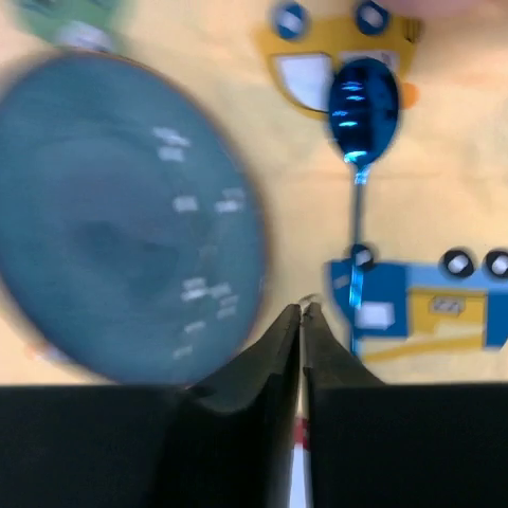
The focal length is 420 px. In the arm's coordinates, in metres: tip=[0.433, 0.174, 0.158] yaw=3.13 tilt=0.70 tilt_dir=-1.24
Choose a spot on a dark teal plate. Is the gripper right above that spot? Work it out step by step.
Dark teal plate: pixel (121, 212)
Going straight down, the gripper lands at: (361, 247)
Gap right in the image ~ -0.167 m
Gap up in the image ~ 0.020 m
Image right, in the arm's axes = (cos(yaw), sin(yaw)) = (cos(3.13), sin(3.13)) = (-1.000, 0.012)
Image up, in the arm's axes = (-sin(yaw), cos(yaw)) = (-0.012, -1.000)
Move = gap right * image right + gap up * image up = -0.167 * (-1.000, 0.012) + 0.020 * (-0.012, -1.000) = (0.167, -0.022) m
Target = tip + move = (0.433, 0.174) + (0.167, -0.022) = (0.600, 0.152) m
Distance to move = sqrt(0.167**2 + (-0.022)**2) = 0.168 m
Lined up (within 0.02 m)? 0.168 >= 0.02, so no
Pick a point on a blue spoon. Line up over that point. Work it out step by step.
Blue spoon: pixel (363, 105)
Going straight down, the gripper lands at: (361, 247)
Gap right in the image ~ 0.002 m
Gap up in the image ~ 0.083 m
Image right, in the arm's axes = (cos(yaw), sin(yaw)) = (cos(3.13), sin(3.13)) = (-1.000, 0.012)
Image up, in the arm's axes = (-sin(yaw), cos(yaw)) = (-0.012, -1.000)
Move = gap right * image right + gap up * image up = 0.002 * (-1.000, 0.012) + 0.083 * (-0.012, -1.000) = (-0.003, -0.083) m
Target = tip + move = (0.433, 0.174) + (-0.003, -0.083) = (0.430, 0.091) m
Distance to move = sqrt((-0.003)**2 + (-0.083)**2) = 0.083 m
Lined up already (within 0.02 m)? 0.083 >= 0.02, so no
